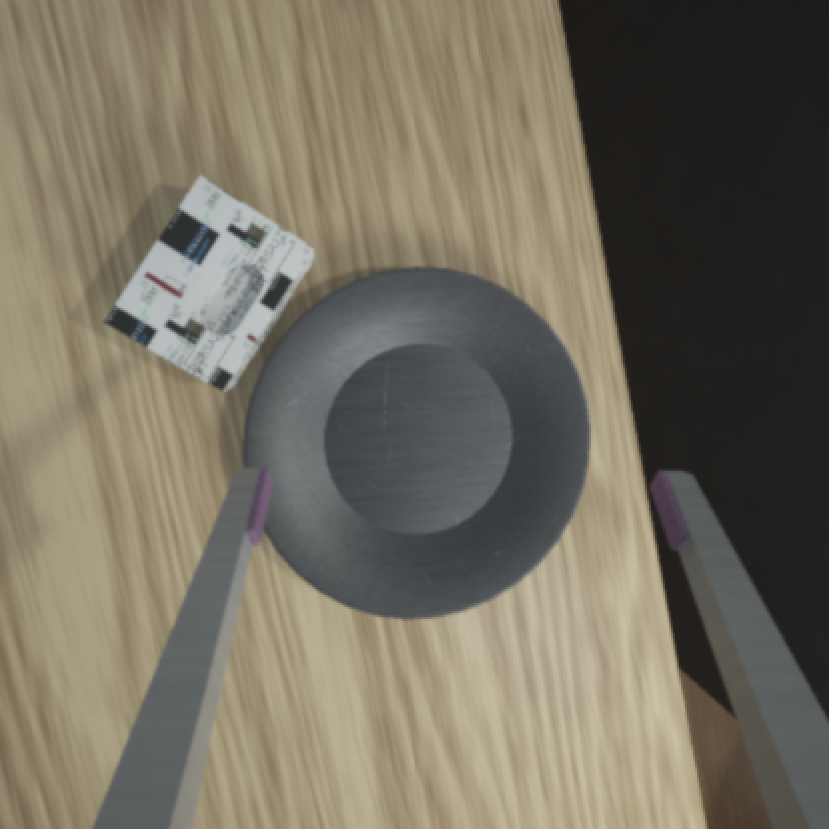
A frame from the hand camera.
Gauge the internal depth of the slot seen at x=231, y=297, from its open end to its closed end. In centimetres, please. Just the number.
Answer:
1.2
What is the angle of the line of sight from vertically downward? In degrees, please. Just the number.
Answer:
13
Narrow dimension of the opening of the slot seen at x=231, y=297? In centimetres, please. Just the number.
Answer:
2.0
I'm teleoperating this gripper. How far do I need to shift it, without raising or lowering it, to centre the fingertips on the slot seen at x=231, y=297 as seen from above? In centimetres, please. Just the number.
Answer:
8.8
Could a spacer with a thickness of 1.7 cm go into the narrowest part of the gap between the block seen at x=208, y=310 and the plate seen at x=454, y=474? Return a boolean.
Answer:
false
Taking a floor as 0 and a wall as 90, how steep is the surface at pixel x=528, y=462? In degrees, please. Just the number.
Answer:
22
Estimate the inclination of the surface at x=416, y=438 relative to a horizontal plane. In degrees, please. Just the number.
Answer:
0
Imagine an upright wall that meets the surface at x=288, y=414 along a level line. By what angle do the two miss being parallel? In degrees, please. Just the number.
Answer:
67
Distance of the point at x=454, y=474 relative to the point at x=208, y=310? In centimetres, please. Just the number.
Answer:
16.7
